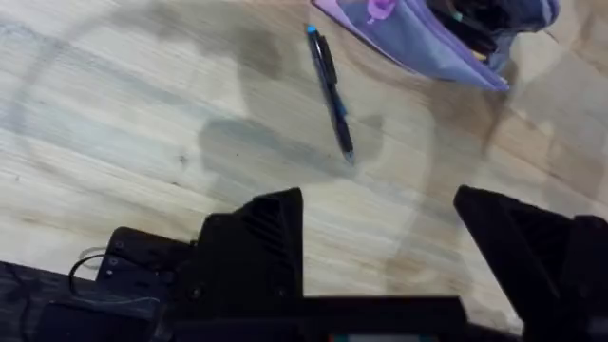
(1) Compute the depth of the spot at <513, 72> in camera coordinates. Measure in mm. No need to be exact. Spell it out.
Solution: Four hundred two millimetres
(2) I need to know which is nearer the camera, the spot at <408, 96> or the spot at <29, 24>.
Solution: The spot at <29, 24>
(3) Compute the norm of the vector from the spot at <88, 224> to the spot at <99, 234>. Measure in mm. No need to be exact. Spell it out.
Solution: Fourteen millimetres
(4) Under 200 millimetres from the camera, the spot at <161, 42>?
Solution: No
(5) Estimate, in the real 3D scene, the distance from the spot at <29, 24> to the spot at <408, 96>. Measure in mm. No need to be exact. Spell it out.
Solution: Three hundred fifty-four millimetres
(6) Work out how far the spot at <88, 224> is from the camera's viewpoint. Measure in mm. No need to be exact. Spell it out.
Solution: Three hundred forty-six millimetres
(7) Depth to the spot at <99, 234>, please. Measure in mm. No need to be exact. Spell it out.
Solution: Three hundred fifty-one millimetres
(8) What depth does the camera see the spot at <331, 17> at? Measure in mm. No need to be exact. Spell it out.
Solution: Three hundred thirty-four millimetres
